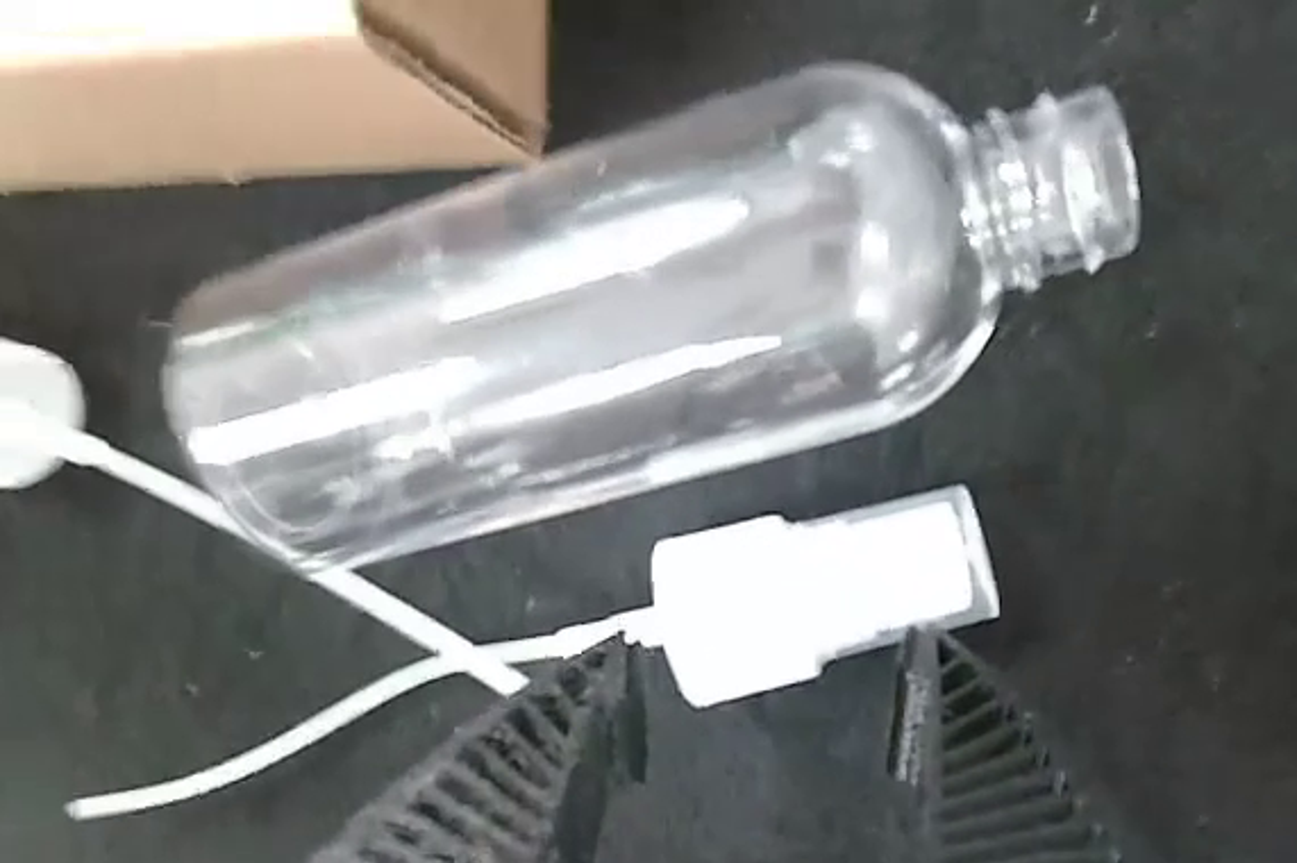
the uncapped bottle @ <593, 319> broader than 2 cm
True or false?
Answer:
True.
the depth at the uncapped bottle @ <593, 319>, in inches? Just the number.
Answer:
5
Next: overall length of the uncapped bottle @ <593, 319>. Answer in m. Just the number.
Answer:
0.11
